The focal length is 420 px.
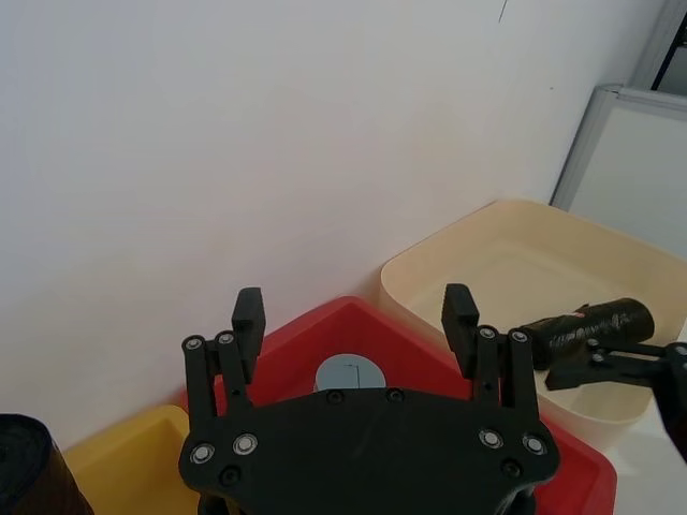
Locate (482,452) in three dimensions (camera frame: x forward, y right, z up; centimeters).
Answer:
(10.6, 3.5, -4.9)

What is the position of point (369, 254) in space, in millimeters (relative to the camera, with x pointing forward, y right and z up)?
(410, 27, 4)

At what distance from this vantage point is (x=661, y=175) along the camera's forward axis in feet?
1.946

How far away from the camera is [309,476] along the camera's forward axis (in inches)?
4.02

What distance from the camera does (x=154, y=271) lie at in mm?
224

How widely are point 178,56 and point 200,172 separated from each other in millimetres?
57

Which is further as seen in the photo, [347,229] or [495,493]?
[347,229]

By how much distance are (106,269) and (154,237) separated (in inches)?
1.07

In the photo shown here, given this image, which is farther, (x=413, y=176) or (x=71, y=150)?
(x=413, y=176)

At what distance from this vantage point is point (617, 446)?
1.238ft

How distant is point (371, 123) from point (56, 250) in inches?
8.87

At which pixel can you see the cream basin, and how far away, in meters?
(472, 268), 0.607 meters

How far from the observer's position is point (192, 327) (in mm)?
263

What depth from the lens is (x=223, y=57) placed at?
0.206m

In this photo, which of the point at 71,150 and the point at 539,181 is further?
the point at 539,181

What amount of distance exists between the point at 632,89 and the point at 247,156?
57.8 cm

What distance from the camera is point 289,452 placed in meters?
0.107

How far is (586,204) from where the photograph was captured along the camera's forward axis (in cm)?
67.6
